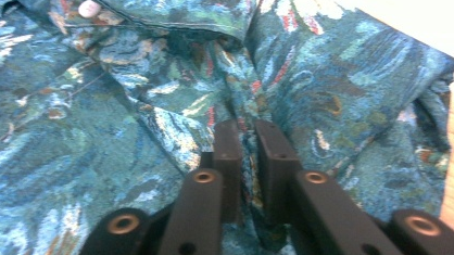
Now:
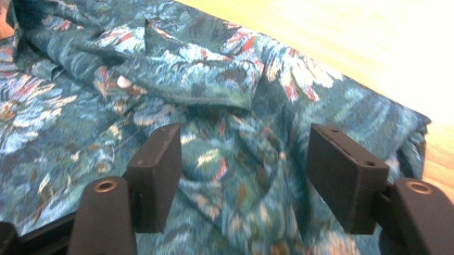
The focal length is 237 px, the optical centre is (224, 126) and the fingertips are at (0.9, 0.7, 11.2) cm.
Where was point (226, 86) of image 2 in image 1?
[213, 11]
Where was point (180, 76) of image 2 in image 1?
out of view
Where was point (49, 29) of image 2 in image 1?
out of view
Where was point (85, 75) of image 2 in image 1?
[39, 4]
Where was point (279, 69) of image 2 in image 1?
out of view
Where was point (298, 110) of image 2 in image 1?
[295, 42]
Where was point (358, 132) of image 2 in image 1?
[369, 74]
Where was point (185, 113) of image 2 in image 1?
[164, 50]
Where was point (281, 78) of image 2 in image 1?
[278, 7]
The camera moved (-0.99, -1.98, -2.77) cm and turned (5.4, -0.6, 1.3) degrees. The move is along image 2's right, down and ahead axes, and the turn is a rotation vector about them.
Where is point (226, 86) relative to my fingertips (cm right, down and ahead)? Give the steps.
Same point in image 1: (213, 11)
Lens distortion: small
With the camera's turn undone = (213, 11) rotated by (-5.4, 0.6, -1.3) degrees = (214, 38)
Parallax in y = 38 - 86 = -48 px
Pixels from centre = 38 - 126 = -88 px
Depth = (focal length * move down - pixels from centre * move ahead) / parallax = (237 * (-1.98) - (-88) * (-2.77)) / (-48) = (-469.26 - 243.76) / (-48) = -713.02 / (-48) = 14.9 cm
Right of the camera = (x - centre x) * depth / focal length = (226 - 224) * 14.9 / 237 = 0.1 cm
Down from the camera = (y - centre y) * depth / focal length = (86 - 126) * 14.9 / 237 = -2.5 cm
From the fingertips = (right, down, depth) - fingertips = (0.1, -2.5, 14.9) - (0.9, 0.7, 11.2) = (-0.8, -3.2, 3.7) cm
Between the fingers? no
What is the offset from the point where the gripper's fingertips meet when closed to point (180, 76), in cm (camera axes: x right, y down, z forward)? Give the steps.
Same point in image 1: out of view, so can't triangulate
Estimated depth: about 16.7 cm
Right of the camera = (x - centre x) * depth / focal length = (180 - 224) * 16.7 / 237 = -3.1 cm
Down from the camera = (y - centre y) * depth / focal length = (76 - 126) * 16.7 / 237 = -3.5 cm
From the fingertips = (right, down, depth) - fingertips = (-3.1, -3.5, 16.7) - (0.9, 0.7, 11.2) = (-4.0, -4.2, 5.5) cm
Between the fingers? no
